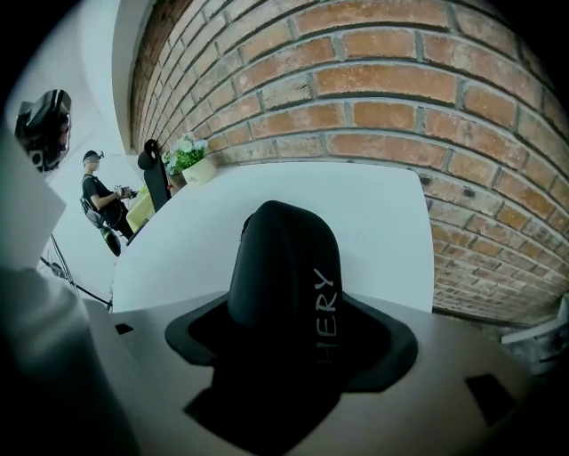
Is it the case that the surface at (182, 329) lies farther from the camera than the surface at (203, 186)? No
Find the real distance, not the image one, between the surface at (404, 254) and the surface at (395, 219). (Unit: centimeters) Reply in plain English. I'd say 5.1 centimetres.
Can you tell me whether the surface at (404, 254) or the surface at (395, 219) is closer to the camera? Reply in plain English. That would be the surface at (404, 254).
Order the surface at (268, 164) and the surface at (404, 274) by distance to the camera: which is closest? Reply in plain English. Should be the surface at (404, 274).
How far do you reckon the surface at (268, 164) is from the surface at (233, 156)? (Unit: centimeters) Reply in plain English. Straight line: 15.4 centimetres.
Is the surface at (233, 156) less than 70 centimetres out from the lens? Yes
